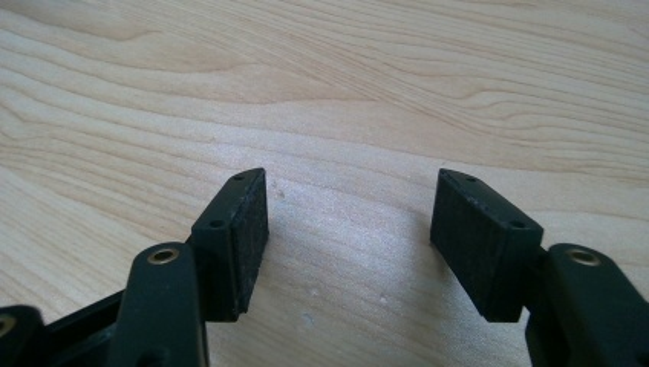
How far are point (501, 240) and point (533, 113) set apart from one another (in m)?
0.10

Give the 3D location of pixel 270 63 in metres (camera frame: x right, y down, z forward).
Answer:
(-0.025, -0.055, 0.152)

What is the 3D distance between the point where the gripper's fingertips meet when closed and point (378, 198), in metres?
0.01

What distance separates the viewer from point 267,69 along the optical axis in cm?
15.0

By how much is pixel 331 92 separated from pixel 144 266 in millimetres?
106

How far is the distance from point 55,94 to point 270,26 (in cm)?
10.0

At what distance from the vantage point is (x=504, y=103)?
142mm

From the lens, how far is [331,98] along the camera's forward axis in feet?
0.47

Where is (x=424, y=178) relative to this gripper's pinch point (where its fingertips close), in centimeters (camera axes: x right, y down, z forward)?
(2.9, -0.8, 1.4)

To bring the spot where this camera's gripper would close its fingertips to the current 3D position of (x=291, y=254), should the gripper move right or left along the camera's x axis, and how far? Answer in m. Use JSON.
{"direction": "left", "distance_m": 0.020}

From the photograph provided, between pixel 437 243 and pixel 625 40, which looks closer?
pixel 437 243

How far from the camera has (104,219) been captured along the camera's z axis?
0.389 feet

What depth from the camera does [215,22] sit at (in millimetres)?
165

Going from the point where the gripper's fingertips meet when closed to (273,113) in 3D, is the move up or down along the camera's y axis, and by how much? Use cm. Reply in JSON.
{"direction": "up", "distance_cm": 3.6}

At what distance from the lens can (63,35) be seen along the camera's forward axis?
0.16 meters

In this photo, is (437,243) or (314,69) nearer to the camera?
(437,243)

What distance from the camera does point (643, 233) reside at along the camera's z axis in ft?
0.38

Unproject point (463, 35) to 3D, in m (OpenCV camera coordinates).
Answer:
(0.067, -0.071, 0.160)

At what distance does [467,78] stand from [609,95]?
0.06 m

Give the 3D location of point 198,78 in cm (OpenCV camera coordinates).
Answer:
(-5.6, -4.7, 14.8)

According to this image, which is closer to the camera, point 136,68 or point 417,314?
point 417,314

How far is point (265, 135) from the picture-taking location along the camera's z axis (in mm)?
135

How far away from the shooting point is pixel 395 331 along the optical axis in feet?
0.34

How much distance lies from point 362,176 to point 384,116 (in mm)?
30

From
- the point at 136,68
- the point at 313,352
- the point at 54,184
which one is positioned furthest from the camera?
the point at 136,68

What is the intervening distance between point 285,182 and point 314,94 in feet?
0.14

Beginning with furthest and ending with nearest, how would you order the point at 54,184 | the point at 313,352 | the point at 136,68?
the point at 136,68
the point at 54,184
the point at 313,352
